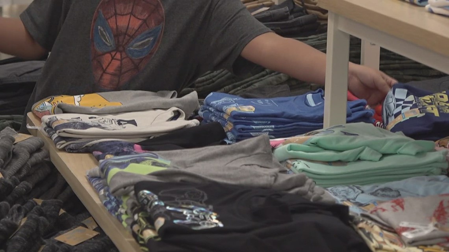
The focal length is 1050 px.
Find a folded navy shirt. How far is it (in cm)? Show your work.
Pixel: (277, 107)
Opposite edges: (204, 105), (372, 110)
Apparent size = √((372 - 204)² + (110 - 105)²) = 168 px
Real size ≈ 31.3 cm
Distance = focal length · real size / apparent size = 1050 · 31.3 / 168 = 195.6 cm
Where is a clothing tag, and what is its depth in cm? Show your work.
Pixel: (76, 236)
Opposite edges: (55, 239), (98, 232)
Apparent size = √((98 - 55)² + (239 - 232)²) = 44 px
Real size ≈ 7.5 cm
Distance = focal length · real size / apparent size = 1050 · 7.5 / 44 = 179.0 cm
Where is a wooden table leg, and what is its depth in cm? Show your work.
Pixel: (336, 73)
Opposite edges: (335, 124), (336, 14)
Apparent size = √((336 - 335)² + (124 - 14)²) = 110 px
Real size ≈ 19.0 cm
Distance = focal length · real size / apparent size = 1050 · 19.0 / 110 = 181.4 cm
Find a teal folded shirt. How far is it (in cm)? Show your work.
Pixel: (350, 144)
Opposite edges: (275, 149), (433, 142)
Apparent size = √((433 - 275)² + (149 - 142)²) = 158 px
Real size ≈ 25.9 cm
Distance = focal length · real size / apparent size = 1050 · 25.9 / 158 = 172.1 cm
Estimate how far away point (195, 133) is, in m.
1.836
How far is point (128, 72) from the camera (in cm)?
215.1
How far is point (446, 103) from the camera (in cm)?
195.9
